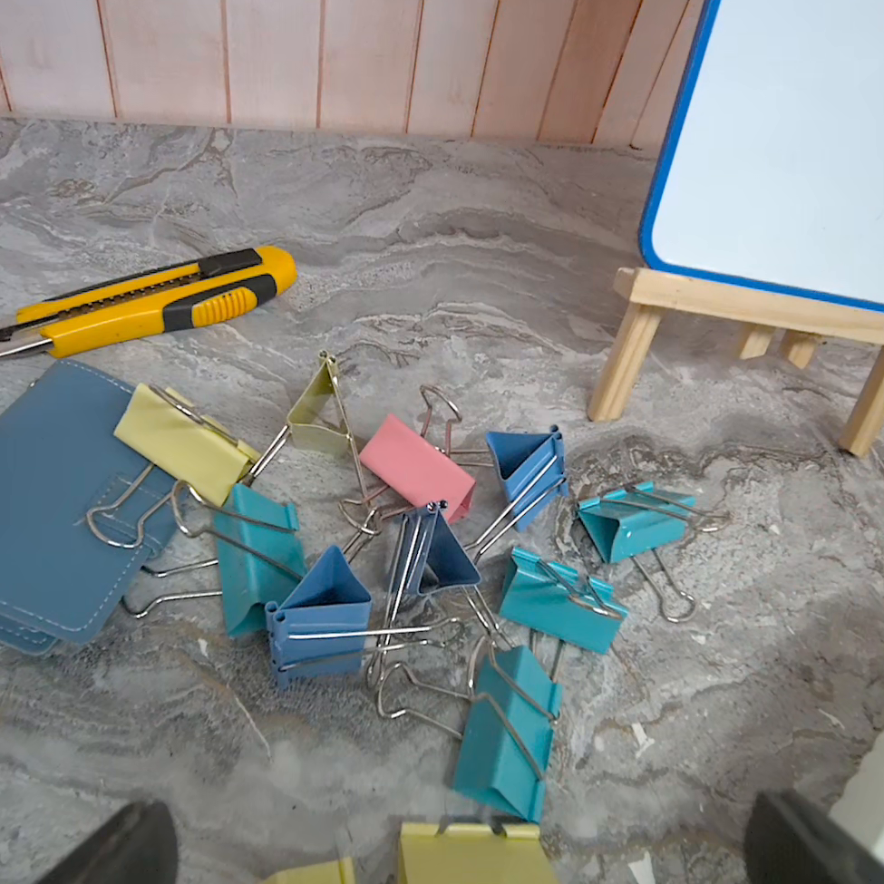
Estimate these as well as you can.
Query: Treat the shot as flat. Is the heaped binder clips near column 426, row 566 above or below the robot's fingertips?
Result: above
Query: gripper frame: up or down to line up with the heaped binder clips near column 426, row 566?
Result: down
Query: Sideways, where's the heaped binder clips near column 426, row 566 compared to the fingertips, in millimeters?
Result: 13 mm to the left
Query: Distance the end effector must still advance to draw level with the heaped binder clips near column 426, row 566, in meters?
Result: 0.127 m
